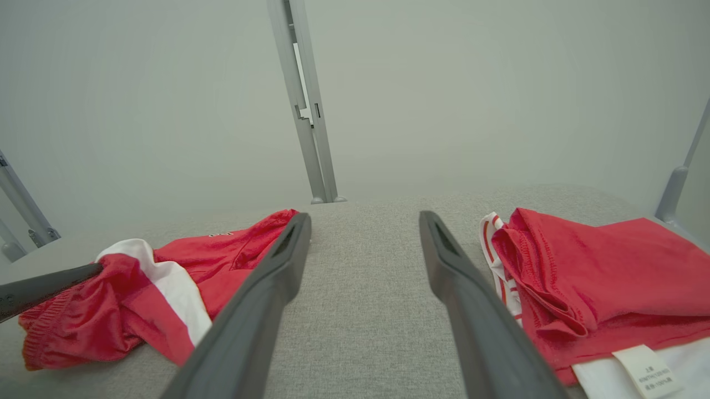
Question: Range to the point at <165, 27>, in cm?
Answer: 64.6

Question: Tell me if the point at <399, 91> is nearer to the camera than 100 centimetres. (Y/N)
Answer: Y.

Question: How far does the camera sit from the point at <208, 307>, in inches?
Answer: 9.2

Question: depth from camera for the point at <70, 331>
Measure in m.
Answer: 0.211

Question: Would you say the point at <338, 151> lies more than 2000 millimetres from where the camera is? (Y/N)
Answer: N.

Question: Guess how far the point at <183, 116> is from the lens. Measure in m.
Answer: 0.738

